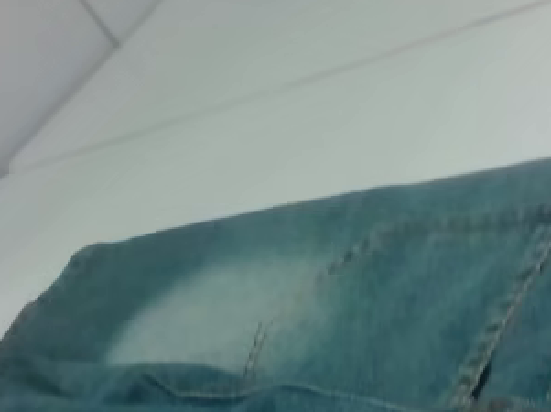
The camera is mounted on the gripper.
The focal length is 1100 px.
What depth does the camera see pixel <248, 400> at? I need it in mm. 390 millimeters from the camera.
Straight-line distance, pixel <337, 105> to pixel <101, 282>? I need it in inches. About 6.7 inches apart.
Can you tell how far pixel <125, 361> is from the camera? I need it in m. Somewhere near 0.540 meters.
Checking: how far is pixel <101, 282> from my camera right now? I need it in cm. About 63.6 centimeters from the camera.
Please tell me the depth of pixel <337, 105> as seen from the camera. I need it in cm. 64.1 centimeters.
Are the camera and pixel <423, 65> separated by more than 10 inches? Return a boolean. true
